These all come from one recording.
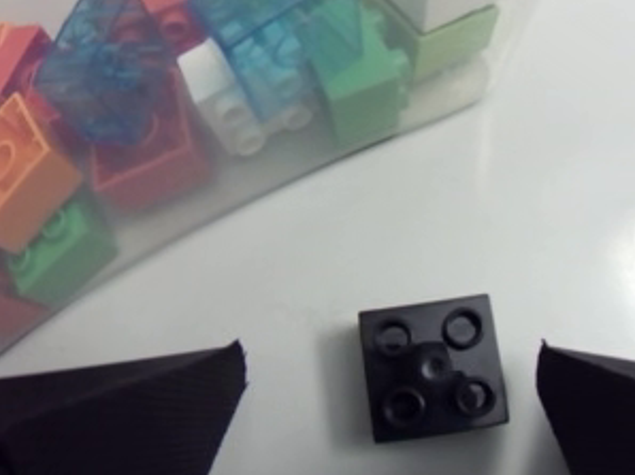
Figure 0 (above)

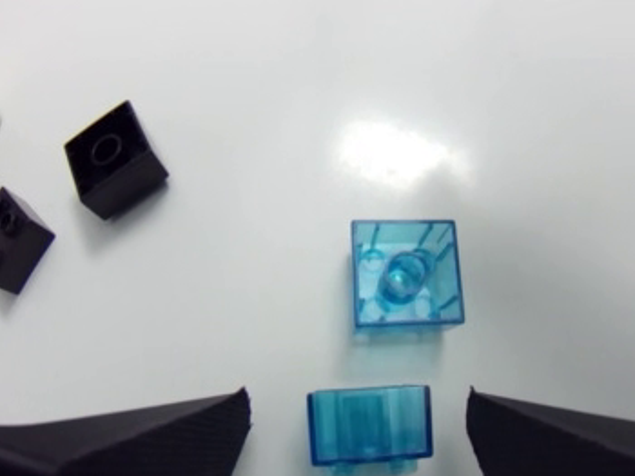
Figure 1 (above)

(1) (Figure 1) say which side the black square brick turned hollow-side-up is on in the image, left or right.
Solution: left
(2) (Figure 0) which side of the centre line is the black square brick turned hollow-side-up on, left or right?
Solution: right
